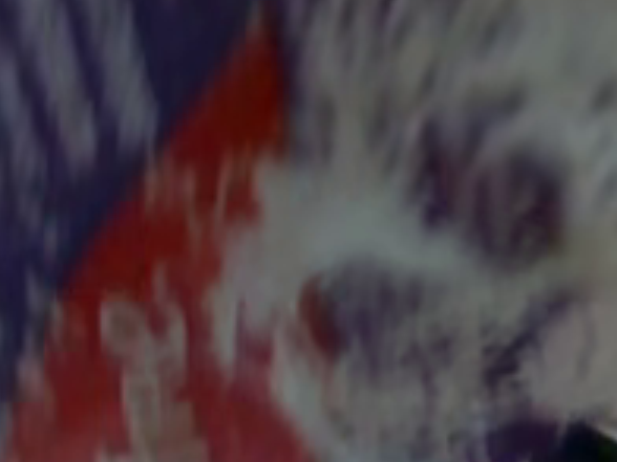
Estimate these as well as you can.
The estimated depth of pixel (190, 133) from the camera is 87 millimetres.
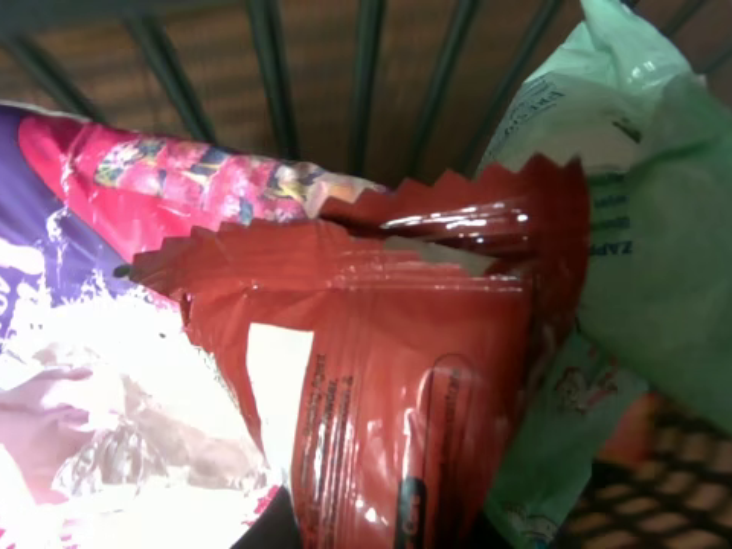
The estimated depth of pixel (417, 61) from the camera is 197 millimetres.
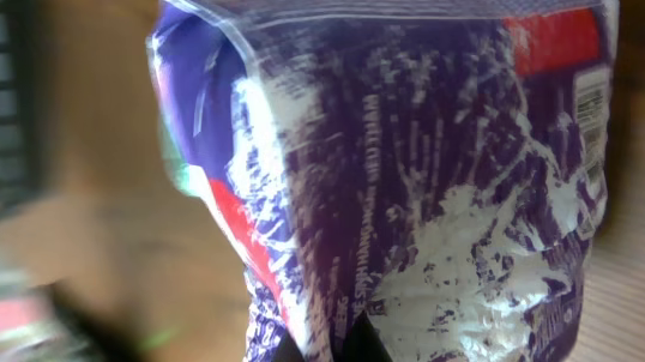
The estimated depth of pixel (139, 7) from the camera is 287 millimetres.
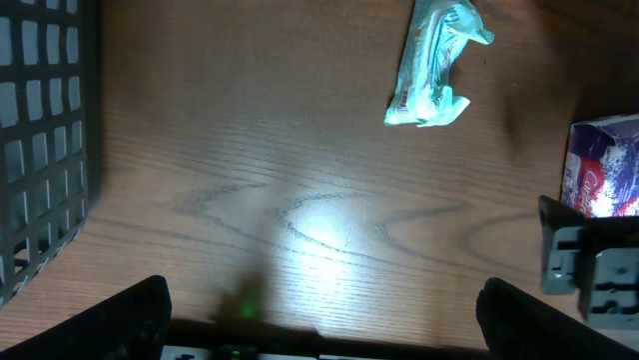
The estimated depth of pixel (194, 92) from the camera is 308 millimetres.
